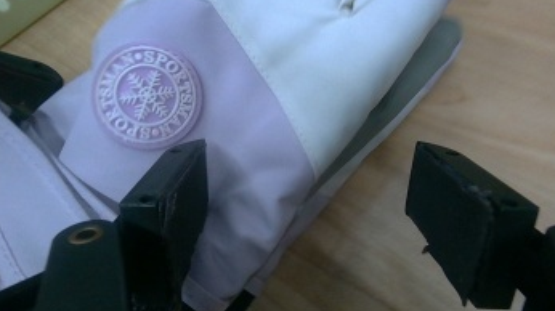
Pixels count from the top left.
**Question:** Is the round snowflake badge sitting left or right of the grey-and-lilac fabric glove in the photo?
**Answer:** left

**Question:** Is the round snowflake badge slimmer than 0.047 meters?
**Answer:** yes

